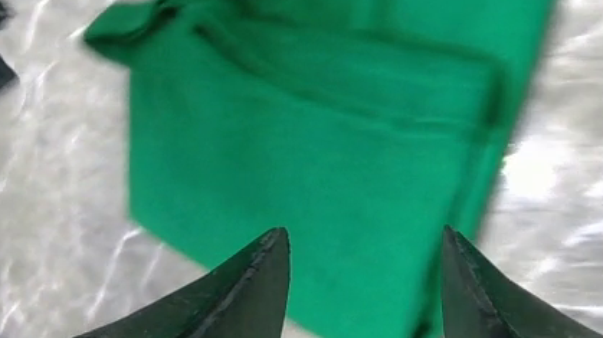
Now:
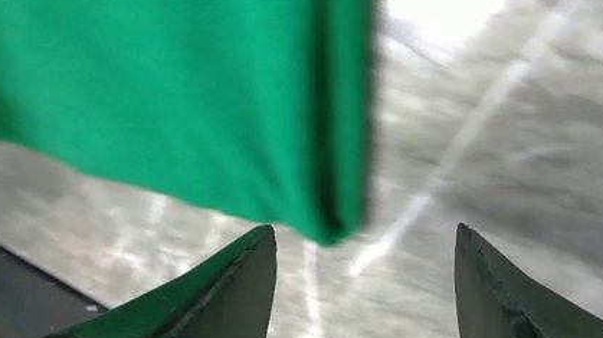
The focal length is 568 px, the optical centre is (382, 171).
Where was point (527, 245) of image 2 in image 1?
out of view
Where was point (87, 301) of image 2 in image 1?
out of view
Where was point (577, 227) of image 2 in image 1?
out of view
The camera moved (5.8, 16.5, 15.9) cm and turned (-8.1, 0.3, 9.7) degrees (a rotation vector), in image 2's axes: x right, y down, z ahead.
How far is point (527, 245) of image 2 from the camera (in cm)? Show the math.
Match in image 1: out of view, so can't triangulate
Depth by eye ≈ 16.1 cm
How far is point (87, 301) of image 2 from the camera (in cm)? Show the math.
Match in image 1: out of view, so can't triangulate
Depth by eye ≈ 31.3 cm
